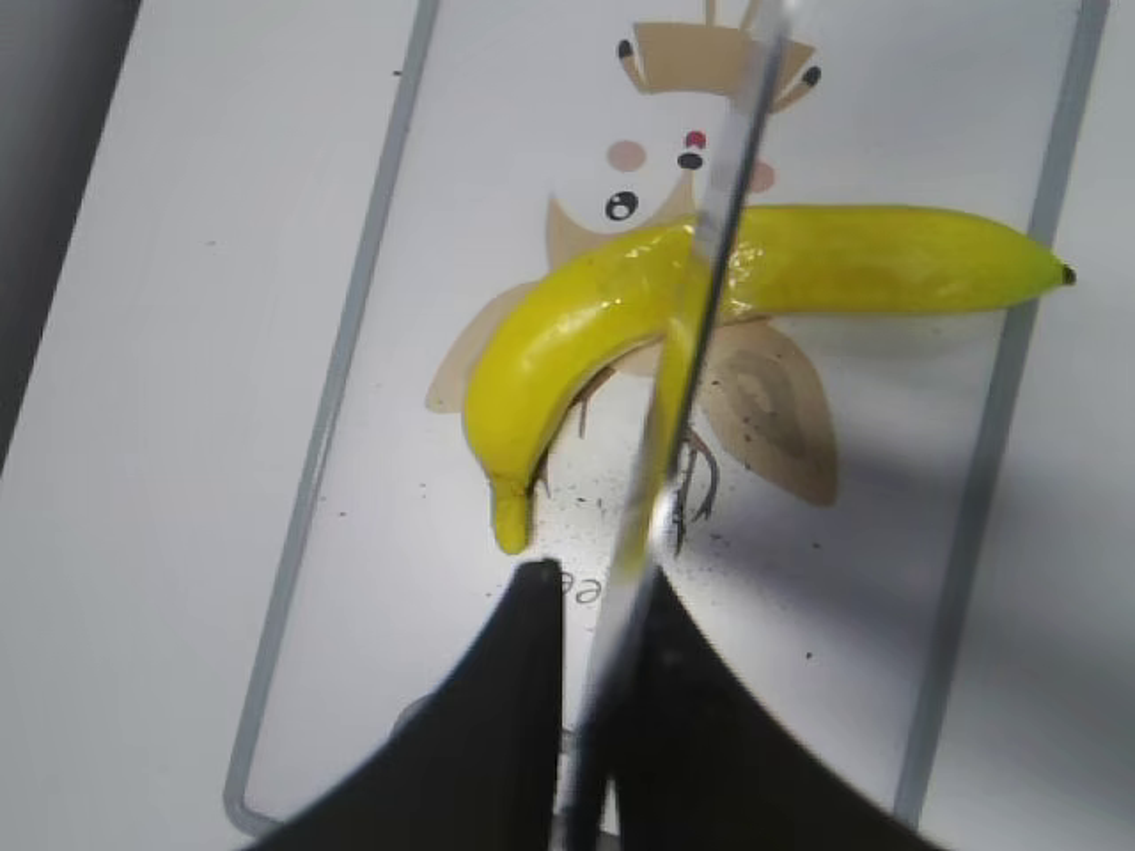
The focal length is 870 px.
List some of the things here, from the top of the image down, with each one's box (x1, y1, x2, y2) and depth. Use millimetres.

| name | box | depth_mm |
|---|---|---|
| white cartoon placemat | [243, 0, 1078, 819] | 273 |
| yellow banana | [463, 206, 1075, 553] | 257 |

